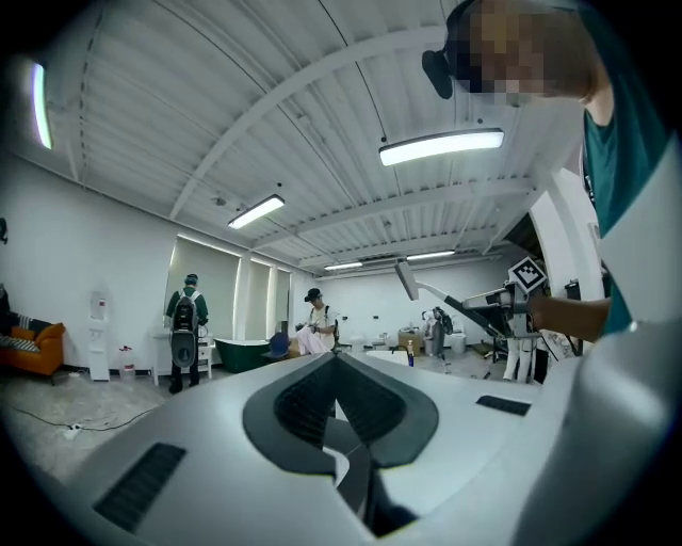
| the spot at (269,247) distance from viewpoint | 4.04 meters |
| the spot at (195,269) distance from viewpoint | 2.59 meters |
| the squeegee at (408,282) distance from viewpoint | 0.37 meters |
